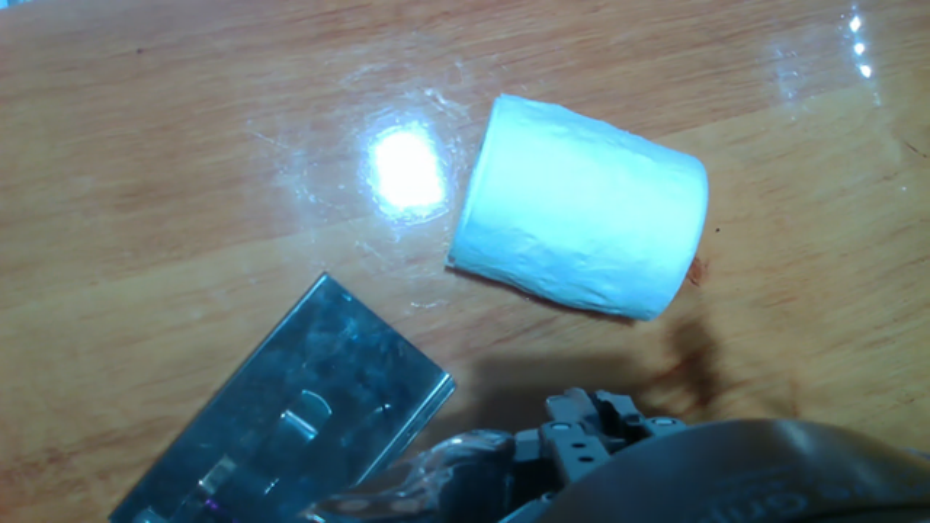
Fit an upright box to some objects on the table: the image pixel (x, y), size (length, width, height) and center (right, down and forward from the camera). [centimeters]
white paper roll: [565, 207]; [10.9, 8.8, 8.9]; [5.4, -2.4, 34.5] cm

